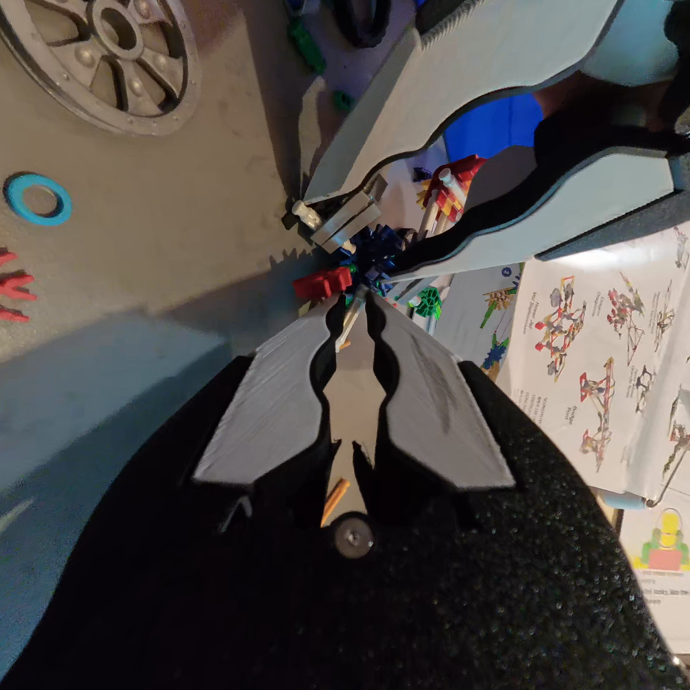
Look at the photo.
camera-to-point (x=583, y=50) distance = 3 inches.
closest to lens, point (x=228, y=630) or point (x=267, y=161) = Point (x=228, y=630).
point (x=625, y=18) depth value = 3 inches.
